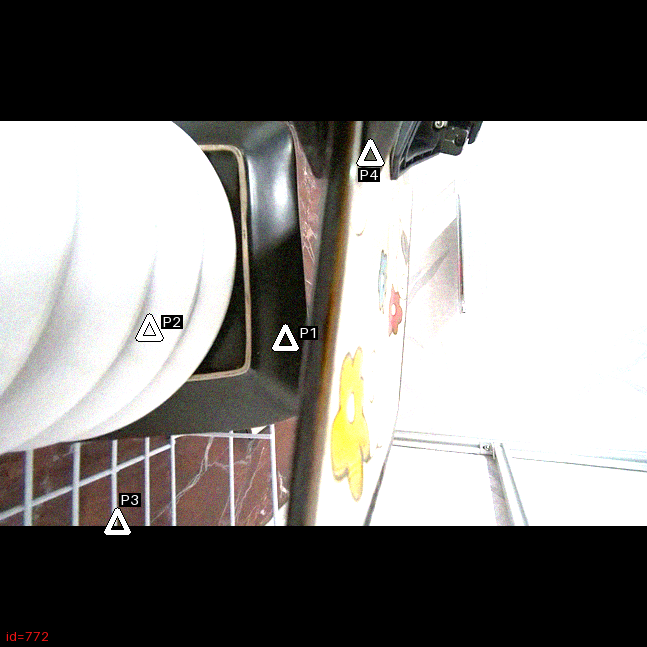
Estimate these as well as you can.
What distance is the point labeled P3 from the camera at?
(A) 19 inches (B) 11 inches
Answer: (B) 11 inches
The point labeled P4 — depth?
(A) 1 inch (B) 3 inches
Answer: (B) 3 inches
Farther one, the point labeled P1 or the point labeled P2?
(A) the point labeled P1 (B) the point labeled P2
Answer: (A) the point labeled P1
